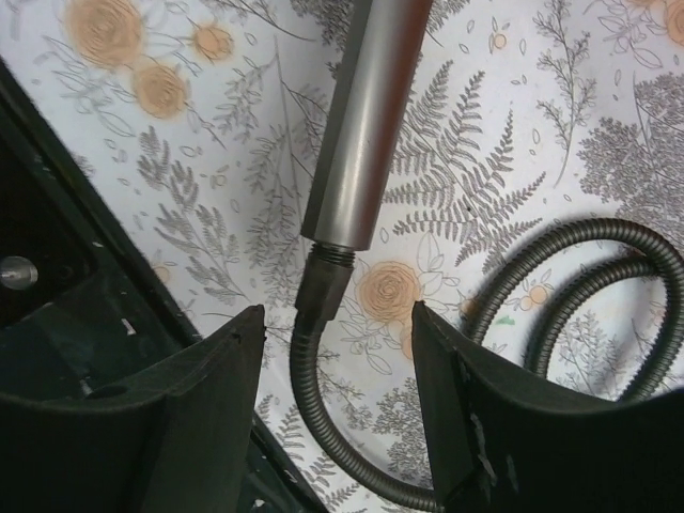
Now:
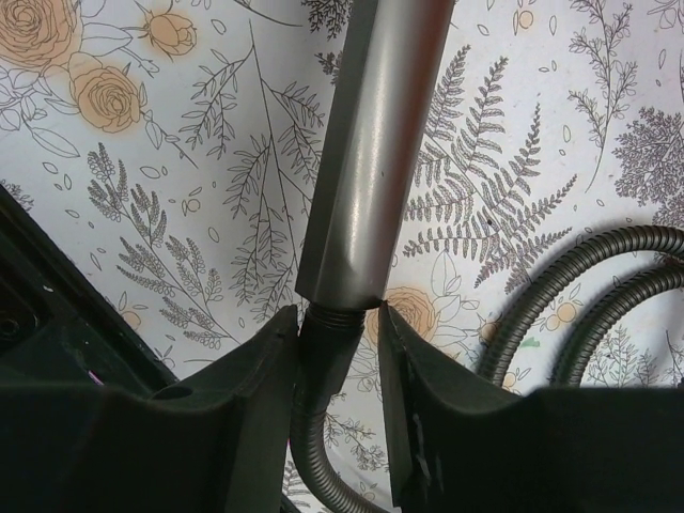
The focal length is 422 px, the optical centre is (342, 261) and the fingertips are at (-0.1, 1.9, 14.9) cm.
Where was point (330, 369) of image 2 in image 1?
[326, 296]
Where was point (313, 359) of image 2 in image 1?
[312, 288]
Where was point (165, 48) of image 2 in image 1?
[207, 54]
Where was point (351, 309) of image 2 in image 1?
[344, 246]
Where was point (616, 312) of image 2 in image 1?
[581, 295]
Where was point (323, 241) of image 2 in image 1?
[322, 192]
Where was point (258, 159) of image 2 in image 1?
[275, 145]
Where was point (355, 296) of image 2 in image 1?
[347, 236]
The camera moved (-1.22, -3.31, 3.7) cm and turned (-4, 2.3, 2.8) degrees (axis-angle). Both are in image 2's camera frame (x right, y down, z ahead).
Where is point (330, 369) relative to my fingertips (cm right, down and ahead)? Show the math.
Same point in image 1: (326, 296)
Lens distortion: small
Corrected for the turn = (326, 296) rotated by (4, -2.3, -2.8) degrees = (310, 268)
Parallax in y = 268 - 369 = -101 px
Pixels from centre = 268 - 261 = 7 px
Depth = (focal length * move down - pixels from centre * move ahead) / parallax = (422 * (-3.31) - 7 * 3.7) / (-101) = (-1396.82 - 25.9) / (-101) = -1422.72 / (-101) = 14.1 cm
Right of the camera = (x - centre x) * depth / focal length = (330 - 342) * 14.1 / 422 = -0.4 cm
Down from the camera = (y - centre y) * depth / focal length = (369 - 261) * 14.1 / 422 = 3.6 cm
Offset = (right, down, depth) - fingertips = (-0.4, 3.6, 14.1) - (-0.1, 1.9, 14.9) = (-0.3, 1.7, -0.8) cm
Between the fingers? yes
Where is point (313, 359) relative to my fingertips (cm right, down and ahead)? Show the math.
Same point in image 1: (312, 288)
Lens distortion: small
Corrected for the turn = (312, 288) rotated by (4, -2.3, -2.8) degrees = (296, 260)
Parallax in y = 260 - 359 = -99 px
Pixels from centre = 260 - 261 = -1 px
Depth = (focal length * move down - pixels from centre * move ahead) / parallax = (422 * (-3.31) - (-1) * 3.7) / (-99) = (-1396.82 - (-3.7)) / (-99) = -1393.12 / (-99) = 14.1 cm
Right of the camera = (x - centre x) * depth / focal length = (313 - 342) * 14.1 / 422 = -1.0 cm
Down from the camera = (y - centre y) * depth / focal length = (359 - 261) * 14.1 / 422 = 3.3 cm
Offset = (right, down, depth) - fingertips = (-1.0, 3.3, 14.1) - (-0.1, 1.9, 14.9) = (-0.9, 1.4, -0.8) cm
Between the fingers? yes
